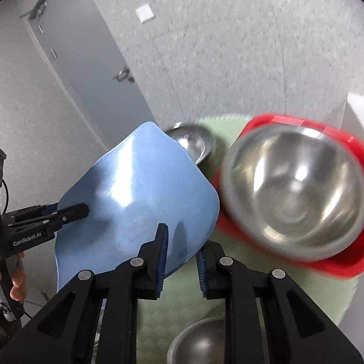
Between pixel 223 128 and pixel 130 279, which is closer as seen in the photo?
pixel 130 279

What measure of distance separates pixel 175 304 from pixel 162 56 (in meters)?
0.982

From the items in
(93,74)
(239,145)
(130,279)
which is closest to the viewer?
(130,279)

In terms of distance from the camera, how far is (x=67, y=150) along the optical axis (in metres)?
1.340

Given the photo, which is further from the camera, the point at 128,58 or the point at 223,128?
the point at 128,58

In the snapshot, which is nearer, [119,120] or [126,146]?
[126,146]

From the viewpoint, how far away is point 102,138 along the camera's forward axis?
1626 millimetres

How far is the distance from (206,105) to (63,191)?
1.447 meters

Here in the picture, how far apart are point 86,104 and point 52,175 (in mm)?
716

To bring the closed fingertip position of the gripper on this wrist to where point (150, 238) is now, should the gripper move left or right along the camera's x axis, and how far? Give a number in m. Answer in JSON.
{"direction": "left", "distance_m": 0.027}

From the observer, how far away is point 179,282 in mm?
226

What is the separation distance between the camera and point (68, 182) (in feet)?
4.643

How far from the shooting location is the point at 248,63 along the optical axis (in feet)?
1.955

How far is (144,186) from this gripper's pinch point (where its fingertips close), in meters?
0.064

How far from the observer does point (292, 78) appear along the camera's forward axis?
551 mm

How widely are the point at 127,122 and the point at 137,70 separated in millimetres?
532

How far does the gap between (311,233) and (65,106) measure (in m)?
1.771

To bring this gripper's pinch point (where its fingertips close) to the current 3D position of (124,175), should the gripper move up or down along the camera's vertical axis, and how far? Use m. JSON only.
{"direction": "up", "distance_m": 0.045}

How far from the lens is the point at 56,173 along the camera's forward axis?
4.195 ft

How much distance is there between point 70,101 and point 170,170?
1.655 meters

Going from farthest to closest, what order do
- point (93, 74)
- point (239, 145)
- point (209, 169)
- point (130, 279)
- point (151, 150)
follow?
point (93, 74)
point (209, 169)
point (239, 145)
point (151, 150)
point (130, 279)

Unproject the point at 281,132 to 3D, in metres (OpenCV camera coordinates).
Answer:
(0.150, -0.075, 0.222)

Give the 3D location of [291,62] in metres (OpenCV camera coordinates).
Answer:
(0.466, -0.509, 0.492)

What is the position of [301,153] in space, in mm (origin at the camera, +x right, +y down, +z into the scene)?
(186, -45, 219)

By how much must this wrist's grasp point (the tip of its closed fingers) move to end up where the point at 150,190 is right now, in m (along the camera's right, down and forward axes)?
(-0.030, -0.029, 0.035)

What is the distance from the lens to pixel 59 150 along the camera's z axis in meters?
1.263

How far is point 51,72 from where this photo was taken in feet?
3.136
